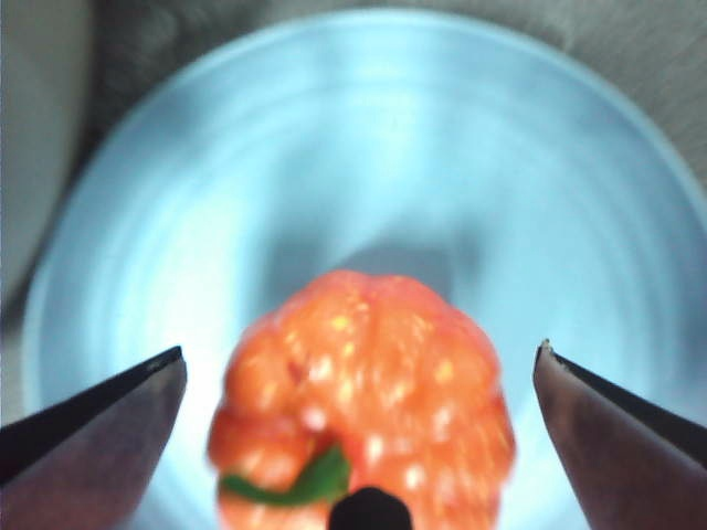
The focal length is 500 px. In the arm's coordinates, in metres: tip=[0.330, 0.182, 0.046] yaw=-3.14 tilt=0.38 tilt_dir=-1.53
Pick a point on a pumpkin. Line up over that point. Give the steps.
Pumpkin: at (371, 409)
Where the gripper would land: (361, 359)
Error right in the image ≈ 0.003 m
Error up in the image ≈ -0.006 m
Image right, in the arm's axes = (cos(yaw), sin(yaw)) = (cos(-3.14), sin(-3.14)) = (-1.000, -0.002)
Image up, in the arm's axes = (-sin(yaw), cos(yaw)) = (0.002, -1.000)
Move = error right * image right + error up * image up = 0.003 * (-1.000, -0.002) + (-0.006) * (0.002, -1.000) = (-0.003, 0.006) m
Goal = tip + move = (0.330, 0.182) + (-0.003, 0.006) = (0.327, 0.188) m
Length of the move = sqrt((-0.003)^2 + 0.006^2) = 0.007 m
Lined up to begin with (within 0.02 m)? 0.007 < 0.02, so yes
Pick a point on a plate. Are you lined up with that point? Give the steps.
Plate: at (354, 144)
Where the gripper would land: (361, 359)
Error right in the image ≈ -0.004 m
Error up in the image ≈ 0.065 m
Image right, in the arm's axes = (cos(yaw), sin(yaw)) = (cos(-3.14), sin(-3.14)) = (-1.000, -0.002)
Image up, in the arm's axes = (-sin(yaw), cos(yaw)) = (0.002, -1.000)
Move = error right * image right + error up * image up = -0.004 * (-1.000, -0.002) + 0.065 * (0.002, -1.000) = (0.004, -0.065) m
Goal = tip + move = (0.330, 0.182) + (0.004, -0.065) = (0.334, 0.117) m
Length of the move = sqrt(0.004^2 + (-0.065)^2) = 0.065 m
Lined up (within 0.02 m)? 0.065 >= 0.02, so no
